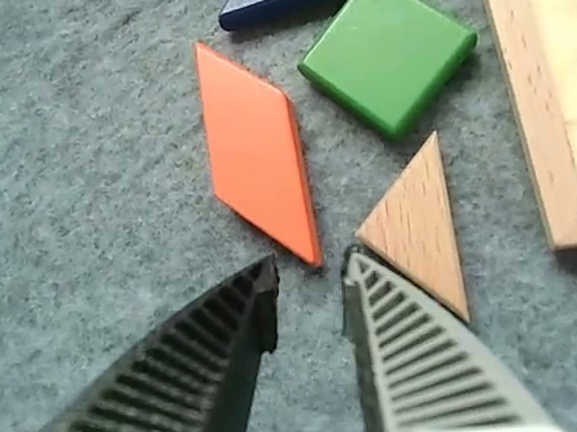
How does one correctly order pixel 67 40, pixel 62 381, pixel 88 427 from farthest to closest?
pixel 67 40 → pixel 62 381 → pixel 88 427

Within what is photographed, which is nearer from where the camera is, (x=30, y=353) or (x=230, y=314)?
(x=230, y=314)

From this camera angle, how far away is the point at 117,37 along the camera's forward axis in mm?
194

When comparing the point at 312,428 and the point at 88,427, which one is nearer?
the point at 88,427

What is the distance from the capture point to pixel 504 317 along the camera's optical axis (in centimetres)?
14.8

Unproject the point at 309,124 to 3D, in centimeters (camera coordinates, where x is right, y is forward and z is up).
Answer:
(0.6, 17.1, 2.7)

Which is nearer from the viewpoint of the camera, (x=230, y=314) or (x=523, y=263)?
(x=230, y=314)

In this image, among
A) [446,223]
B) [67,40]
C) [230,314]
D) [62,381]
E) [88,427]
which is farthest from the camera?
[67,40]

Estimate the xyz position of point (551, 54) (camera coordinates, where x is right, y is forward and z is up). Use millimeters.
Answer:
(69, 152, 42)

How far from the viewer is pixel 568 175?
5.55 inches

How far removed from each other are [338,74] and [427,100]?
0.025 m

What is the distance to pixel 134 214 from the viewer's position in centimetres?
18.1

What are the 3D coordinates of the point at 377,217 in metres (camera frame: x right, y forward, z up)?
(0.023, 0.152, 0.000)

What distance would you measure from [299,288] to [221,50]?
77mm

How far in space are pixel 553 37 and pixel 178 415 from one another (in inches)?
5.18

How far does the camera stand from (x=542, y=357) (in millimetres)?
145

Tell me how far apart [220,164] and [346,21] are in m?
0.053

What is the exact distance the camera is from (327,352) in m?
0.159

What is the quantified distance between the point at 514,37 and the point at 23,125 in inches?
6.11

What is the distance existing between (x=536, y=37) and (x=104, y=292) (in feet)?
0.459

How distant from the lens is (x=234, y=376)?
0.102m

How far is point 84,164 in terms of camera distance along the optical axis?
0.189 m

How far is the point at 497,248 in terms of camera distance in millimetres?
151
